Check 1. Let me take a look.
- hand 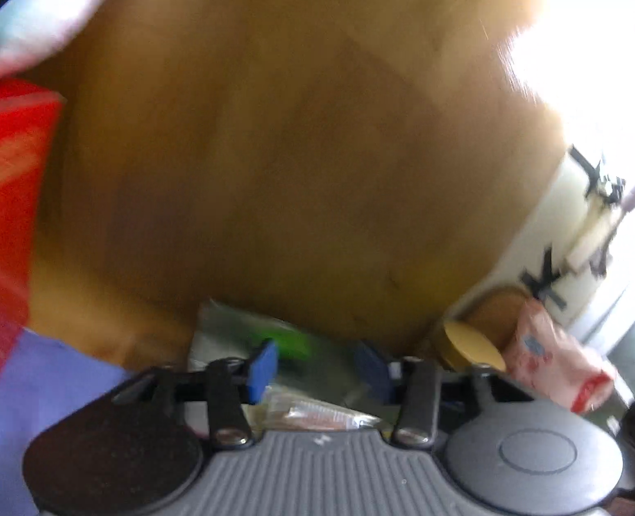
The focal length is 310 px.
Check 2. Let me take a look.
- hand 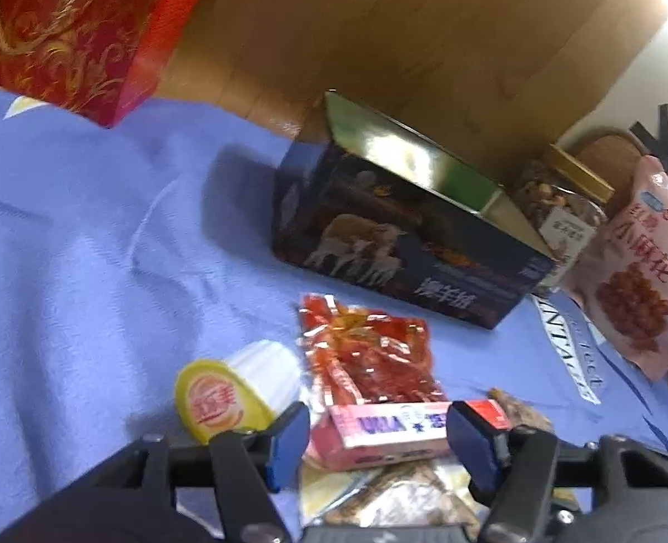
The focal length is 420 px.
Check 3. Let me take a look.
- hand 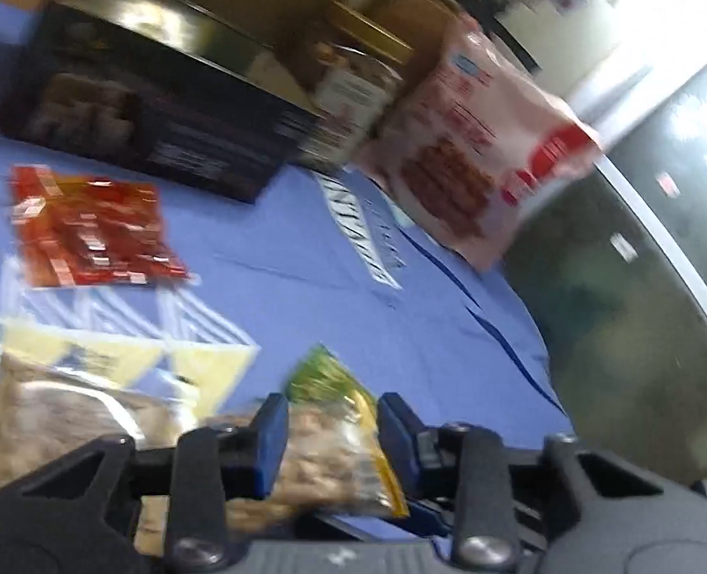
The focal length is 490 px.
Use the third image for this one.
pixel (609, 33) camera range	0.581m
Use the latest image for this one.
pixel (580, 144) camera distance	0.499m
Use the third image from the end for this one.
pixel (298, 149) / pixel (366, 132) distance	0.048m
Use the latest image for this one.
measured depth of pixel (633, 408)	0.556m
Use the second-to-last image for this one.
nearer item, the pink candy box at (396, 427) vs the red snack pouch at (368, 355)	the pink candy box
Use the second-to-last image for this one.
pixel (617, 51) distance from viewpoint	0.320m
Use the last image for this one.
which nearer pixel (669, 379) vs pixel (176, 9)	pixel (176, 9)
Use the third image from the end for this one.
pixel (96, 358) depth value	0.191m
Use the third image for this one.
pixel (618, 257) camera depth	0.604m
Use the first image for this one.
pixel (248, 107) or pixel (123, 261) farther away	pixel (123, 261)
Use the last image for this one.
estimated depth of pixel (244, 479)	0.092m
